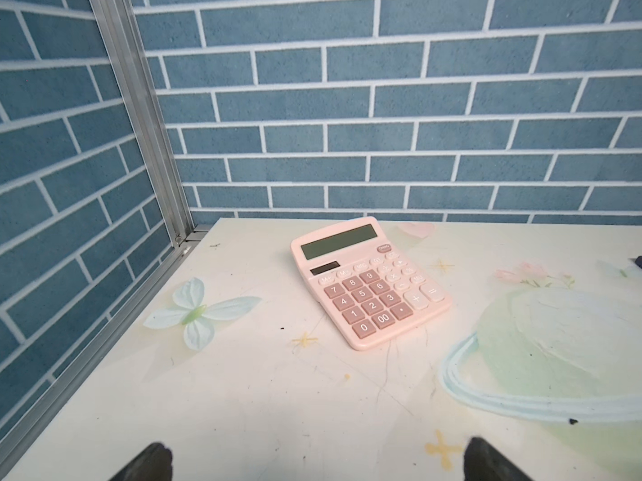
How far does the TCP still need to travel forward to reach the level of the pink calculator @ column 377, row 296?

Roughly 19.0 cm.

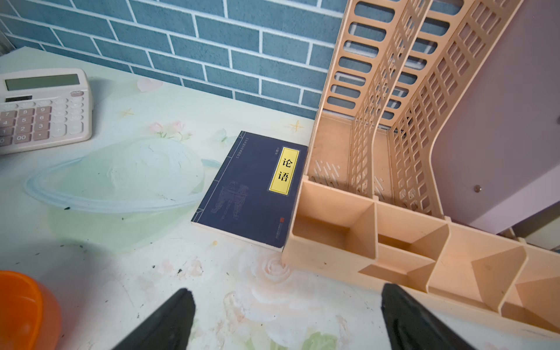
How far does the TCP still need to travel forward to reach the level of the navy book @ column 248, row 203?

Roughly 18.8 cm.

